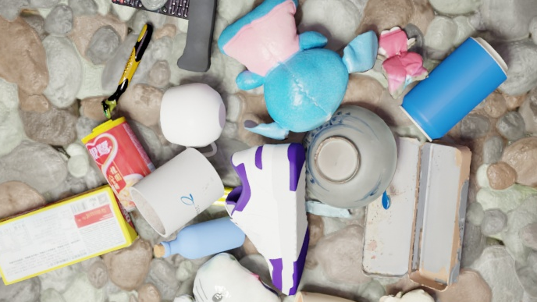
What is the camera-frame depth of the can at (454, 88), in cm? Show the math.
Edge pixels: (414, 124), (495, 50)
Actual size parallel to the image plane: about 15.4 cm
Size in pixels = sqrt((495 - 414)^2 + (124 - 50)^2) = 110 px
Focal length: about 720 px
Depth = focal length * actual size / size in pixels = 720 * 15.4 / 110 = 100.8 cm
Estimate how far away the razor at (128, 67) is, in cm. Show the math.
Edge pixels: (152, 23), (104, 114)
Actual size parallel to the image plane: about 14.6 cm
Size in pixels = sqrt((152 - 104)^2 + (114 - 23)^2) = 103 px
Depth = focal length * actual size / size in pixels = 720 * 14.6 / 103 = 102.1 cm
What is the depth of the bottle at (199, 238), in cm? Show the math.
Edge pixels: (154, 253), (242, 231)
Actual size parallel to the image plane: about 12.9 cm
Size in pixels = sqrt((242 - 154)^2 + (253 - 231)^2) = 91 px
Depth = focal length * actual size / size in pixels = 720 * 12.9 / 91 = 102.1 cm
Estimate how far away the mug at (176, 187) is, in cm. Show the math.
Edge pixels: (142, 217), (213, 166)
Actual size parallel to the image plane: about 12.1 cm
Size in pixels = sqrt((213 - 142)^2 + (217 - 166)^2) = 87 px
Depth = focal length * actual size / size in pixels = 720 * 12.1 / 87 = 100.1 cm
